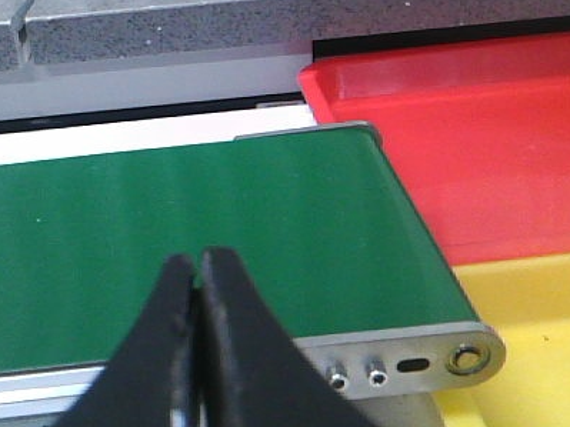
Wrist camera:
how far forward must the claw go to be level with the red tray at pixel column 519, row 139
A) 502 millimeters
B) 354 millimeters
B) 354 millimeters
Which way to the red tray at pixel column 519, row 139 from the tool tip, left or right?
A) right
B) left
A) right
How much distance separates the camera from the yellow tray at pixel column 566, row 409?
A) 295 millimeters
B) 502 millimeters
A) 295 millimeters
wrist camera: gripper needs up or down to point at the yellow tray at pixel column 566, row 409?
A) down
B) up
A) down
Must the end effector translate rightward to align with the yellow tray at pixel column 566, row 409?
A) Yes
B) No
A) Yes
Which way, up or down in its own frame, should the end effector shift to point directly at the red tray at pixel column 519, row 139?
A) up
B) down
B) down
